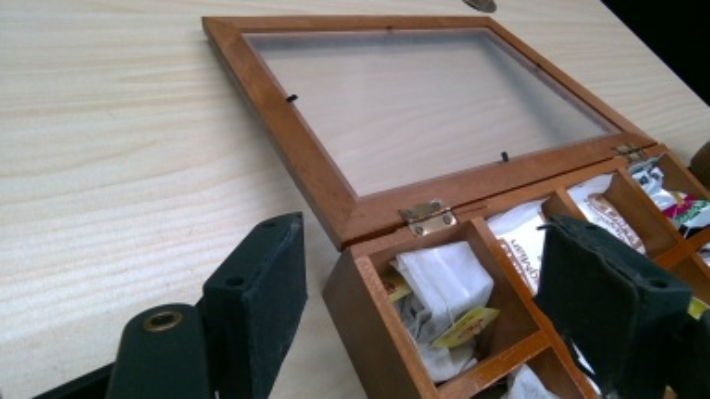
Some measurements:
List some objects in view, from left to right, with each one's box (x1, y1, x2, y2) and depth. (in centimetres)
1. white tea bag: [395, 241, 493, 343], 17.1 cm
2. white tea bag: [415, 340, 476, 382], 17.6 cm

